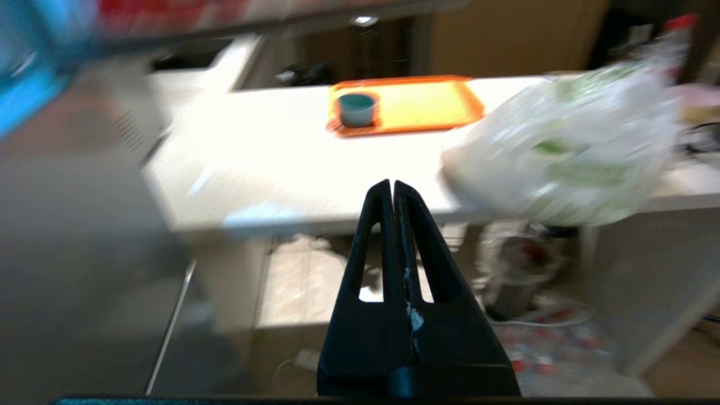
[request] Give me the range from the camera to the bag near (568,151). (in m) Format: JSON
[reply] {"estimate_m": 0.569}
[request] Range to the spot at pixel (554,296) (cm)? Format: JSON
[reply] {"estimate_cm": 143.5}
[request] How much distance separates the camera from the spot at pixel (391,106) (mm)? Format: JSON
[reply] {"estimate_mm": 1010}
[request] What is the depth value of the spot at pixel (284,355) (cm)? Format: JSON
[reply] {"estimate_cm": 130.4}
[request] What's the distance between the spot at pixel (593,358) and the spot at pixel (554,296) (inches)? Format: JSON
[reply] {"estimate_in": 11.6}
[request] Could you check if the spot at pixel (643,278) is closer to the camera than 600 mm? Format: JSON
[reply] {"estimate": false}
